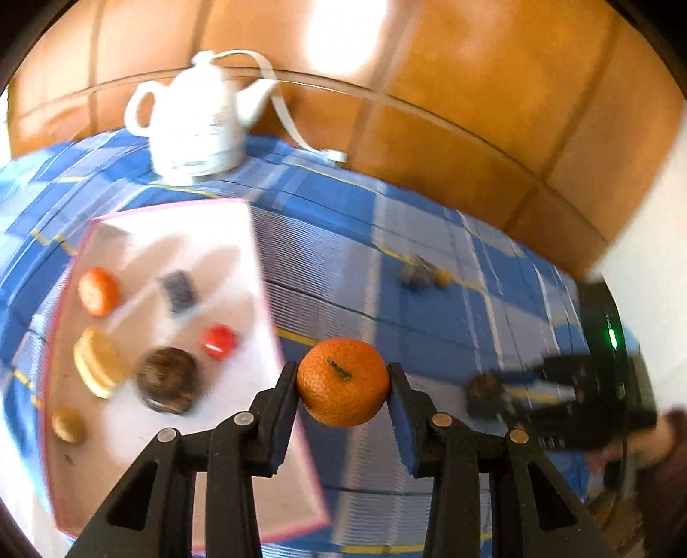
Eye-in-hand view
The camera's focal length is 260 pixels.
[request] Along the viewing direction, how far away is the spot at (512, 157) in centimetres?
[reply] 39.2
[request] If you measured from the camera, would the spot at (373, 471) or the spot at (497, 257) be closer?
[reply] spot at (373, 471)
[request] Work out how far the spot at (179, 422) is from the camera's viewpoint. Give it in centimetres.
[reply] 14.0
